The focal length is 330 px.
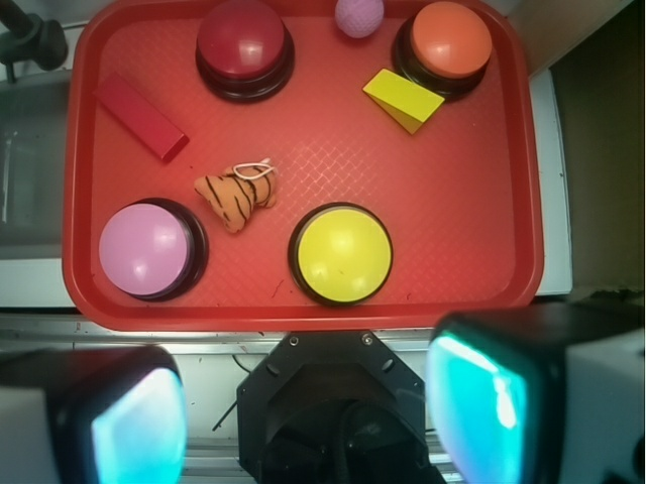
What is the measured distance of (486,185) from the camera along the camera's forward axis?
0.295m

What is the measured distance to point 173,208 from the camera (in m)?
0.263

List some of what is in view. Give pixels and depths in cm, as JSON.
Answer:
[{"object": "red block", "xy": [139, 115], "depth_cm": 27.2}, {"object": "red button", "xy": [243, 47], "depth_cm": 25.5}]

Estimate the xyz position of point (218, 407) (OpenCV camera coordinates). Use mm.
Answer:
(-75, 137, 278)

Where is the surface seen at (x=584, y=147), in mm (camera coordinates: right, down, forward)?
(252, -90, 280)

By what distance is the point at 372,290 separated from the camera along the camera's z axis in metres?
0.254

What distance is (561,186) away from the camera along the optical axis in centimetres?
30.1

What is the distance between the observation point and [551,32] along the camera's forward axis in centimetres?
25.7

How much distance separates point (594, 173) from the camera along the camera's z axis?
272mm

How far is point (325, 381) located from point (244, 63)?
0.248m

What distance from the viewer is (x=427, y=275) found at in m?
0.288

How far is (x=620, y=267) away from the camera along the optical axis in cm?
25.0

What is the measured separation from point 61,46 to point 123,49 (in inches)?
2.55

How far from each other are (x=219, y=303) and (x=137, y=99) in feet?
0.611

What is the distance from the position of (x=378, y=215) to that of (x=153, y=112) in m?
0.209
